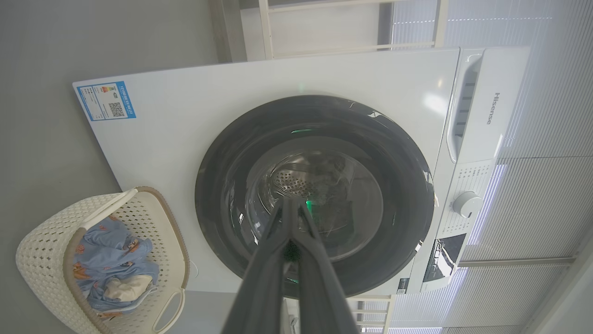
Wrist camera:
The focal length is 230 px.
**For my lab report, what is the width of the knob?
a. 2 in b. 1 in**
a. 2 in

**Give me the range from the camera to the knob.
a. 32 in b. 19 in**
b. 19 in

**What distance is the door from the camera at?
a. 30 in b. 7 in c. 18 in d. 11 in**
c. 18 in

